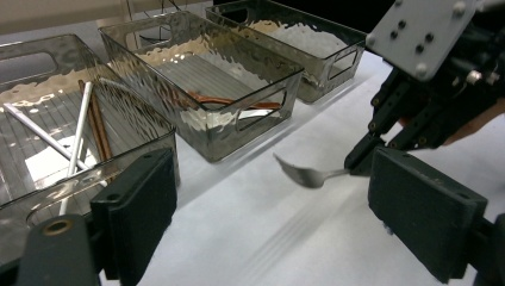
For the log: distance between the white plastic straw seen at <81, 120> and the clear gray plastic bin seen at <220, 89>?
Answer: ~19 centimetres
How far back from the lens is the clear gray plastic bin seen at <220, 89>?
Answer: ~41 centimetres
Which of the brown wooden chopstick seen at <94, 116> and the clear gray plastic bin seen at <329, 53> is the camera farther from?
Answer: the clear gray plastic bin
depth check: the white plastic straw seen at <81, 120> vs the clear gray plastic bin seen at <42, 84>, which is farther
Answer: the clear gray plastic bin
